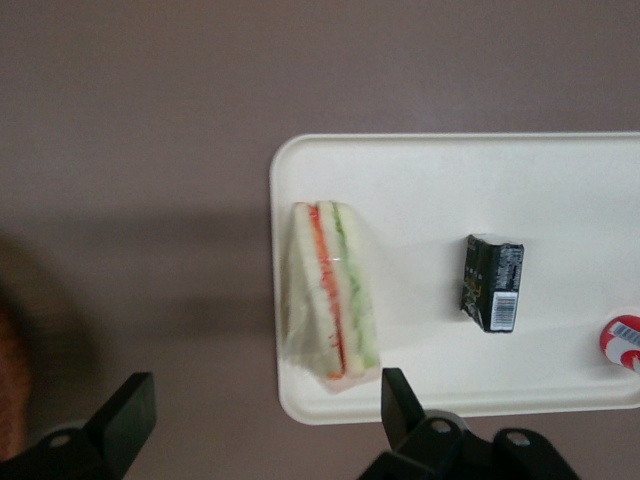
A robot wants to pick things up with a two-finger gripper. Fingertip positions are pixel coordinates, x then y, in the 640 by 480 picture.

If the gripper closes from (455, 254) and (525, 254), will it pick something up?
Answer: Yes

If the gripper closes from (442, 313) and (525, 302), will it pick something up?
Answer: Yes

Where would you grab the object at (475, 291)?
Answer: [[447, 275], [527, 283]]

